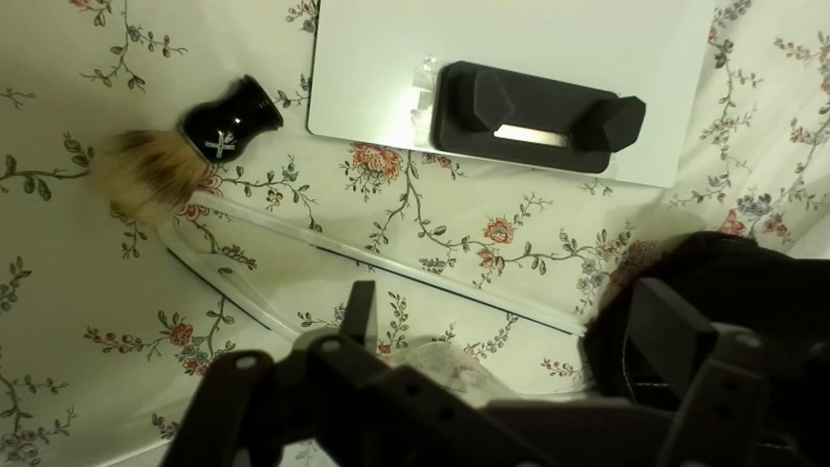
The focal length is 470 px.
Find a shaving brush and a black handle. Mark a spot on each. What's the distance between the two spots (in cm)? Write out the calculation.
Shaving brush: pixel (188, 149), depth ~ 27.8 cm
Black handle: pixel (551, 107), depth ~ 35.3 cm
Gap in the image plane ~ 23.7 cm
Depth gap = 35.3 - 27.8 = 7.5 cm
Distance = sqrt(gap in the image plane**2 + depth gap**2) = sqrt(23.7**2 + 7.5**2) = 24.9 cm
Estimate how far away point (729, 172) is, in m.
0.414
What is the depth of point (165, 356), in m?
0.319
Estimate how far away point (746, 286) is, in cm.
33.4
